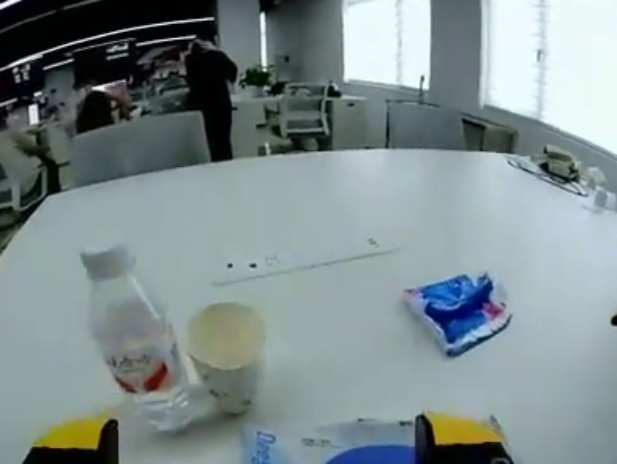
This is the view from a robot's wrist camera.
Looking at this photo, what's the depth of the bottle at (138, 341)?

0.179 m

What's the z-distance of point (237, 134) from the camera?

3.063 m

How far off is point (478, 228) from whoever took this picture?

0.618 m

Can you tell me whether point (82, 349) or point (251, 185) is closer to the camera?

point (82, 349)

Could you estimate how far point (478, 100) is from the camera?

2.459 m

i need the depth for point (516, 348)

0.330 m

